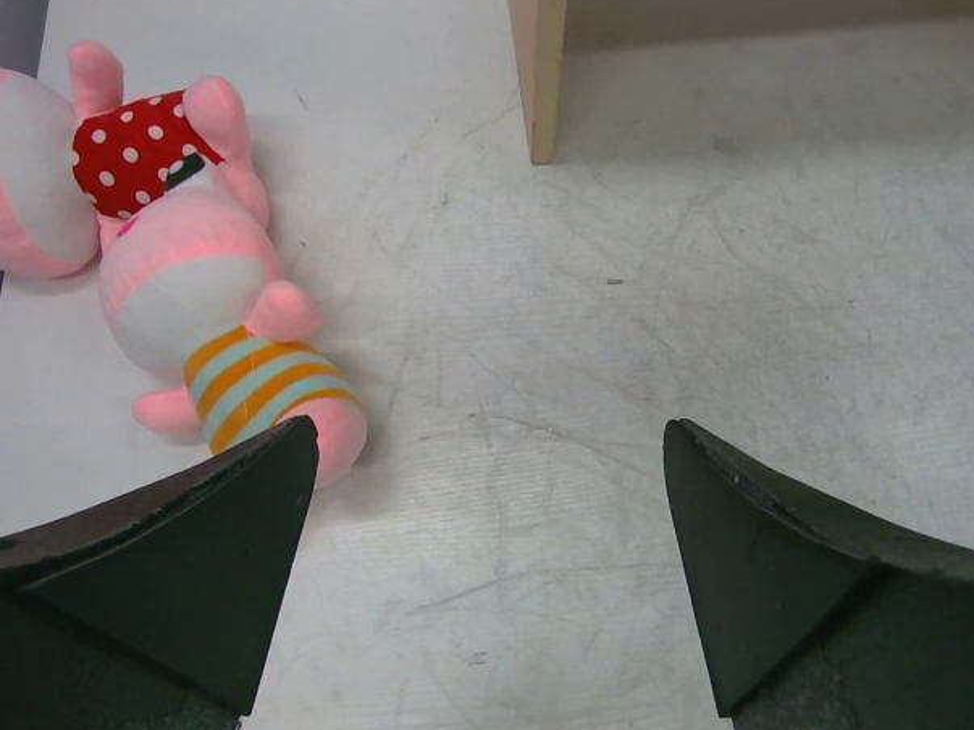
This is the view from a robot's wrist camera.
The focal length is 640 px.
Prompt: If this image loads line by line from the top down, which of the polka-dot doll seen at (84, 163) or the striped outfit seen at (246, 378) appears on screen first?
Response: The polka-dot doll

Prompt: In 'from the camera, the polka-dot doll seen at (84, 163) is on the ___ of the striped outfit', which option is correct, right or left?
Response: Left

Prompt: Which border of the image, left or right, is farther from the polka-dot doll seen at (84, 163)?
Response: Right

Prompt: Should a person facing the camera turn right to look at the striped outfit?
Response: Yes

